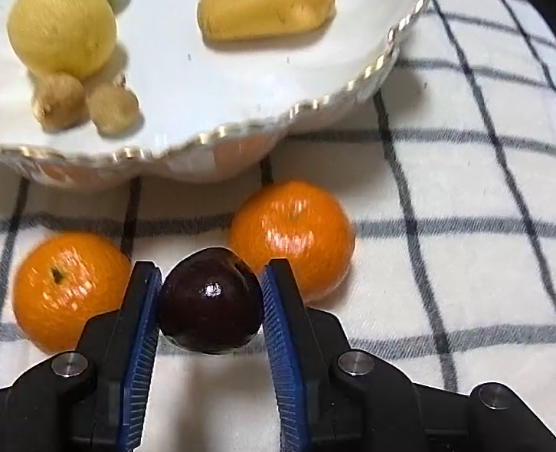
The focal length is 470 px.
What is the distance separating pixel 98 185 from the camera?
0.552 feet

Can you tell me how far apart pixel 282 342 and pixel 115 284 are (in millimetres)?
82

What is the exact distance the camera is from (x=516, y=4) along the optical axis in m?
0.29

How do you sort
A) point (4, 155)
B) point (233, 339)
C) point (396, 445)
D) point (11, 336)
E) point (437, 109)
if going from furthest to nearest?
point (437, 109) → point (11, 336) → point (4, 155) → point (233, 339) → point (396, 445)

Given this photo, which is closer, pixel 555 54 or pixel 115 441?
pixel 115 441

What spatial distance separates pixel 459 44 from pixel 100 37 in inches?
8.35

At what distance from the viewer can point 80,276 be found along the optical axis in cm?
14.6

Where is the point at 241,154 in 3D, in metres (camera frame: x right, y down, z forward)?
(-0.012, -0.024, 0.156)

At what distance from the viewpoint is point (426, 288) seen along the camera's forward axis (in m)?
0.19

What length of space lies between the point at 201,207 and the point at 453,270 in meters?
0.11

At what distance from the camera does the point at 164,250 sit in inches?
7.60

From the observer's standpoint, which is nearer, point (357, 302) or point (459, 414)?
point (459, 414)

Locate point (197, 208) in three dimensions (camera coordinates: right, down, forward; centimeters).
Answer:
(-3.5, -0.7, 20.4)

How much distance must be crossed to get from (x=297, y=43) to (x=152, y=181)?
0.363 ft

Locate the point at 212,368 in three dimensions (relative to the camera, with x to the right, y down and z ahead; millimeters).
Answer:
(-23, 54, 169)

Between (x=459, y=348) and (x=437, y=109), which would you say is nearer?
(x=459, y=348)

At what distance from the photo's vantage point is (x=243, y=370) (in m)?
0.17

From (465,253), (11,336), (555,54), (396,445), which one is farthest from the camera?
(555,54)

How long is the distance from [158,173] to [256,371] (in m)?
0.08

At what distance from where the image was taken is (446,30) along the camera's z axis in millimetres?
271

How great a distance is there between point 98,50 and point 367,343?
0.18m

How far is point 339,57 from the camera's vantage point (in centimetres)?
22.6

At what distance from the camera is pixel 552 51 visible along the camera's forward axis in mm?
268
